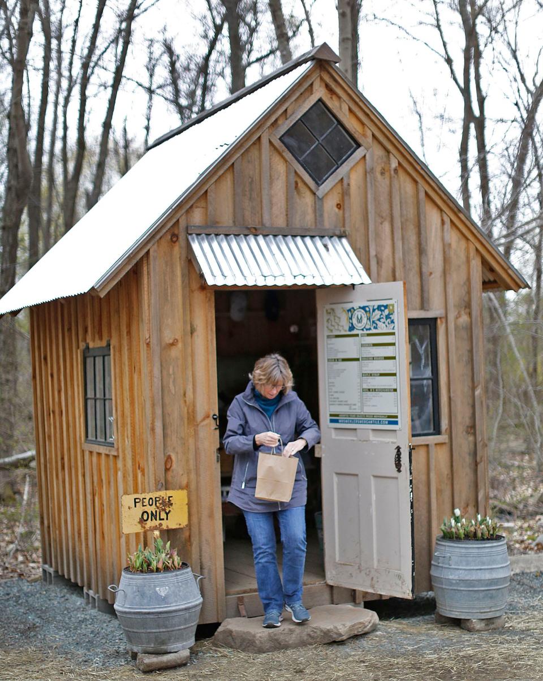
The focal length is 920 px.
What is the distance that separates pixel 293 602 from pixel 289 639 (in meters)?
0.26

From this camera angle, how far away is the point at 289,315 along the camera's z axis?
10.7 meters

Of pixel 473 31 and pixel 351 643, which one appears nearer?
pixel 351 643

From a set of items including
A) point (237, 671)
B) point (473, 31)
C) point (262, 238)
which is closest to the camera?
point (237, 671)

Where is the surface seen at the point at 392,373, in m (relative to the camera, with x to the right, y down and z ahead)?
(0.88, 0.24, 6.70)

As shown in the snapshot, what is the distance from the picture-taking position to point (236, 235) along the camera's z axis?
6930 millimetres

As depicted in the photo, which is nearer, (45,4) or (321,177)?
(321,177)

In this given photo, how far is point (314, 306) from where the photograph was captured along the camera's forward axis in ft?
34.9

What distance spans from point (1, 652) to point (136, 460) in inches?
67.0

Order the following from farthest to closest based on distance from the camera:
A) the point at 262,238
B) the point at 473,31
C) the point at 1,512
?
the point at 473,31 > the point at 1,512 > the point at 262,238

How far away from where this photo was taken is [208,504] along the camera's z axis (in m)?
6.64

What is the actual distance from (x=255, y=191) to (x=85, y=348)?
6.87ft

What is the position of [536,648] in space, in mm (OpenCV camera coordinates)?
(1800, 2092, 6254)

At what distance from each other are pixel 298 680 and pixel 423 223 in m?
3.77

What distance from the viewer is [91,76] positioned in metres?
15.9

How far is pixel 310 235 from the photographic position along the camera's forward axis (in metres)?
7.20

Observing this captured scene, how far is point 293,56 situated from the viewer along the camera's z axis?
15406 mm

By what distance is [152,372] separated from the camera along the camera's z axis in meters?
6.50

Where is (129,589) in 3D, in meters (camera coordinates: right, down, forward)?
(-0.94, 1.65, 6.11)

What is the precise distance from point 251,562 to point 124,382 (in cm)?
211

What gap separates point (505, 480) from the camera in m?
14.2

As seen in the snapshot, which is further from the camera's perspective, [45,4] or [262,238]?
[45,4]

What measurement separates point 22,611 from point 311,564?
2558mm
